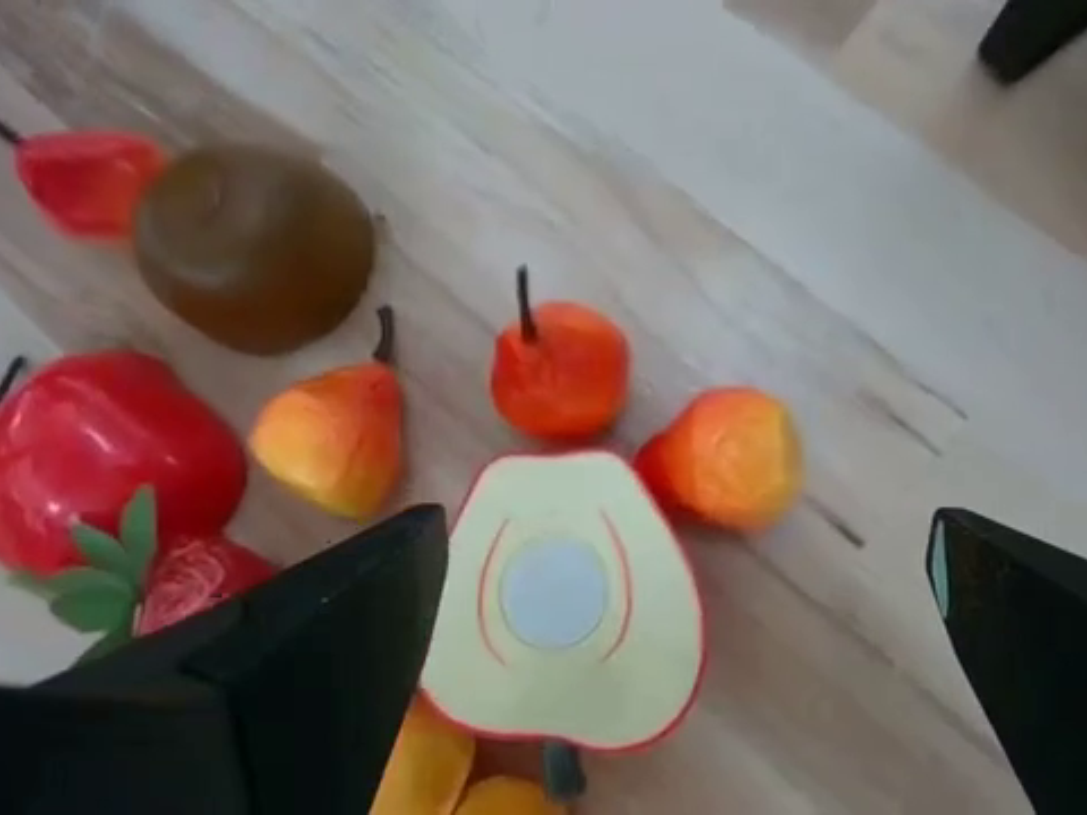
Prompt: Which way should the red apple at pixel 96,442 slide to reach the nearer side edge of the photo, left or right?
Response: left

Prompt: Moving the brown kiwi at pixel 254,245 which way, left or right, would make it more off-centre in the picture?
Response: left

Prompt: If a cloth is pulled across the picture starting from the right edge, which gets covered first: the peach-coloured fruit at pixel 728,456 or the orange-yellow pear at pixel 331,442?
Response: the peach-coloured fruit

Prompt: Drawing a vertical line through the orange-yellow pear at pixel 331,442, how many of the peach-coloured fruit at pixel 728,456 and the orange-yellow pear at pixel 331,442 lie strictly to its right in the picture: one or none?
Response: one

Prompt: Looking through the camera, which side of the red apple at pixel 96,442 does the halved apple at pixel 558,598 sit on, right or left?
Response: right

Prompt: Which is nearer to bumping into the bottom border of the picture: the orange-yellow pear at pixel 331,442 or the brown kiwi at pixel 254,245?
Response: the orange-yellow pear

